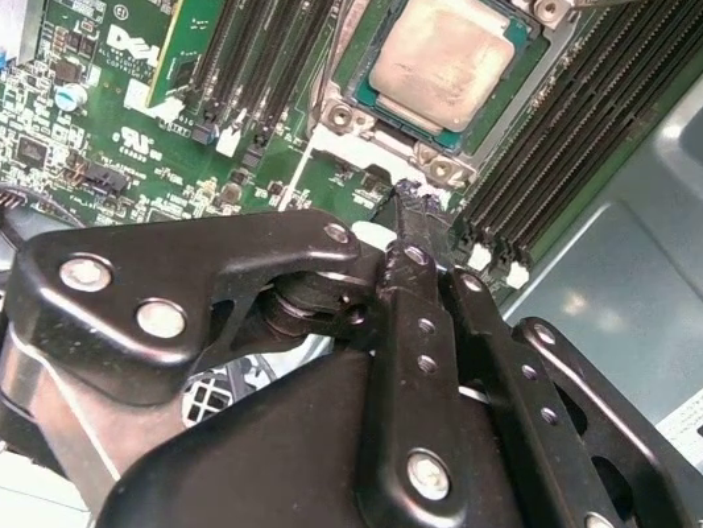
3D distance between pixel (325, 201) and pixel (235, 331): 13.7 centimeters.
depth to pixel (19, 229): 25.7 centimeters.
pixel (290, 119) distance from pixel (621, 358): 15.2 centimeters.
pixel (621, 358) depth estimate: 17.8 centimeters.
pixel (325, 201) z-depth: 23.1 centimeters.
spatial distance pixel (536, 305) to pixel (420, 350): 16.9 centimeters.
depth reading for pixel (420, 350): 8.4 centimeters.
greater camera distance (pixel (235, 331), pixel (536, 305)): Pixel (536, 305).
